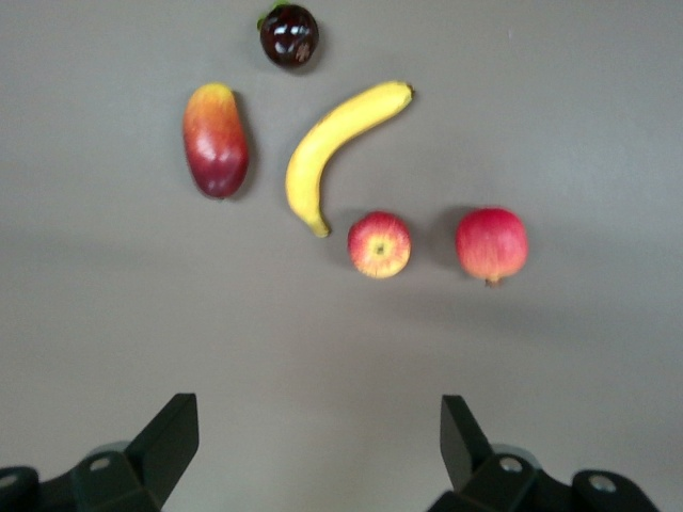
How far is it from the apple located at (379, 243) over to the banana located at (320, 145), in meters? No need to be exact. About 0.12 m.
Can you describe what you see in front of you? Several pieces of produce, including a yellow banana and some round red and dark items, are spread out on a plain grey surface beyond two black gripper fingers.
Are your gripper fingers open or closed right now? Open
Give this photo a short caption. Assorted fruit on a grey surface
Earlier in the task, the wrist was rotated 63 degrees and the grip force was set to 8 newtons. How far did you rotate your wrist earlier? 63 degrees
